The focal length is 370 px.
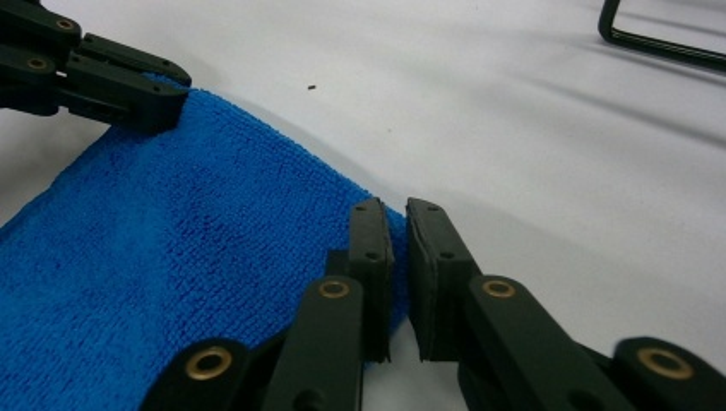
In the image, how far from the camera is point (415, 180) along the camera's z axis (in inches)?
5.01

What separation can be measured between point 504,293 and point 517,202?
0.06 meters

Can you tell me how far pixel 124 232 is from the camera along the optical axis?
0.13 m

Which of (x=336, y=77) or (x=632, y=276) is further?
(x=336, y=77)

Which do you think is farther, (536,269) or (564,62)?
(564,62)

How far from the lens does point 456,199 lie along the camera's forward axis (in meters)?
0.12

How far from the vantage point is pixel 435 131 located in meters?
0.13

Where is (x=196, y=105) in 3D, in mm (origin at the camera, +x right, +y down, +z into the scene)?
(-69, -41, 153)

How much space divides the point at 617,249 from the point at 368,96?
0.10m

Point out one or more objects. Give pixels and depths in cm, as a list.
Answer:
- cloth (187, 232): 11.1 cm

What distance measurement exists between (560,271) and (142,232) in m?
0.13

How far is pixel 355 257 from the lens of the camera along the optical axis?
0.07 meters

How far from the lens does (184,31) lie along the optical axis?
0.670 ft

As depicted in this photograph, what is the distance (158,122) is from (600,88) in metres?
0.16

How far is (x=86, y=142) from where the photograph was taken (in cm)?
18.7

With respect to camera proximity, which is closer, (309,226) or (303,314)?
(303,314)

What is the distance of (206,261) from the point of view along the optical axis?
0.334 feet

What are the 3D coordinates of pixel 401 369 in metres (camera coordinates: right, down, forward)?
(0.011, 0.046, 0.104)
